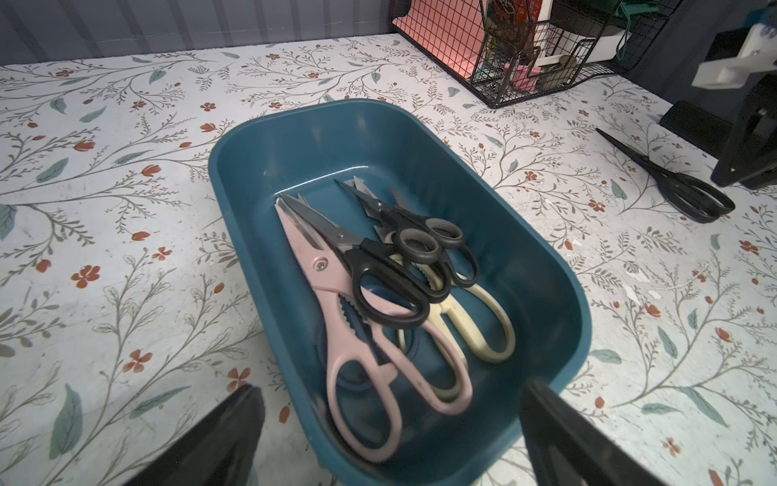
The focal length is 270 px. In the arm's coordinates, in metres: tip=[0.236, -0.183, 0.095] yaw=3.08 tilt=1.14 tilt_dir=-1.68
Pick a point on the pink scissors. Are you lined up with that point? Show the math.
Pink scissors: at (327, 276)
Going straight down, the gripper lands at: (375, 427)
Gap right in the picture: about -0.037 m
Gap up in the picture: about 0.082 m
Picture right, in the arm's axes = (cos(yaw), sin(yaw)) = (cos(3.08), sin(3.08)) = (-0.998, 0.062)
Picture up, in the arm's axes = (-sin(yaw), cos(yaw)) = (-0.062, -0.998)
Move = gap right * picture right + gap up * picture up = -0.037 * (-0.998, 0.062) + 0.082 * (-0.062, -0.998) = (0.032, -0.084) m
New position = tip + move = (0.236, -0.183) + (0.032, -0.084) = (0.268, -0.267) m
Distance to move = sqrt(0.032^2 + (-0.084)^2) = 0.090 m
Lined up (within 0.02 m)? 0.090 >= 0.02, so no
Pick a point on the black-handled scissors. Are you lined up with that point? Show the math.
Black-handled scissors: at (697, 199)
Going straight down, the gripper lands at: (375, 427)
Gap right in the picture: about 0.366 m
Gap up in the picture: about 0.209 m
Picture right, in the arm's axes = (cos(yaw), sin(yaw)) = (cos(3.08), sin(3.08)) = (-0.998, 0.062)
Picture up, in the arm's axes = (-sin(yaw), cos(yaw)) = (-0.062, -0.998)
Move = gap right * picture right + gap up * picture up = 0.366 * (-0.998, 0.062) + 0.209 * (-0.062, -0.998) = (-0.378, -0.186) m
New position = tip + move = (0.236, -0.183) + (-0.378, -0.186) = (-0.142, -0.369) m
Distance to move = sqrt((-0.378)^2 + (-0.186)^2) = 0.421 m
Lined up (within 0.02 m)? 0.421 >= 0.02, so no
